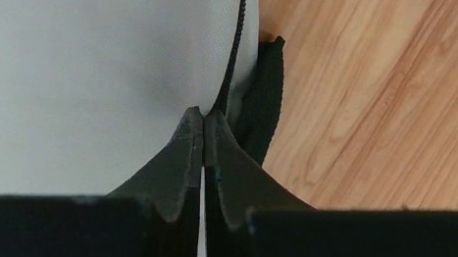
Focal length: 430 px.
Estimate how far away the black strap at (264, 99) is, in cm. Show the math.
True span ~ 1.6 cm
Edge pixels: (245, 93), (281, 105)
Span in pixels = sqrt((281 - 245)**2 + (105 - 93)**2) = 38 px
Depth = focal length * true span / span in pixels = 430 * 1.6 / 38 = 18.1 cm
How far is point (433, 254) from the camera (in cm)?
3.0
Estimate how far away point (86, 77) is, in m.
0.178
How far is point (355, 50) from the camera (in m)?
0.181
